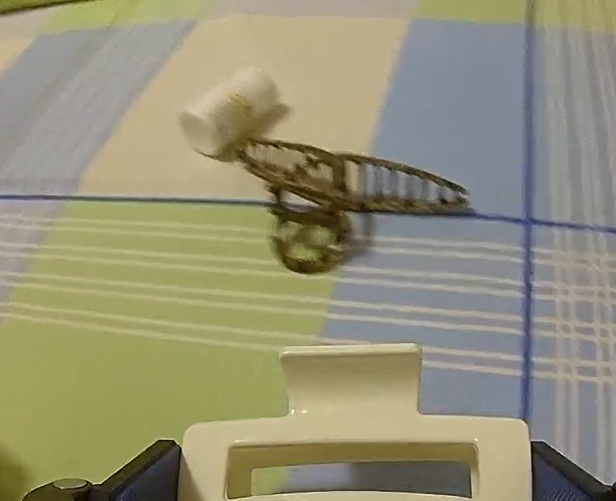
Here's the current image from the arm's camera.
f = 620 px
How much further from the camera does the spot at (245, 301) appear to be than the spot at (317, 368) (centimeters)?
11.2 cm

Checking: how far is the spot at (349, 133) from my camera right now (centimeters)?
30.9 cm

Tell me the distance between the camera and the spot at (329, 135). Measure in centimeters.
30.9 cm

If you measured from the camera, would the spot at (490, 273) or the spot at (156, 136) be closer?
The spot at (490, 273)

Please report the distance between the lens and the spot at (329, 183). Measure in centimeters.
25.6 cm

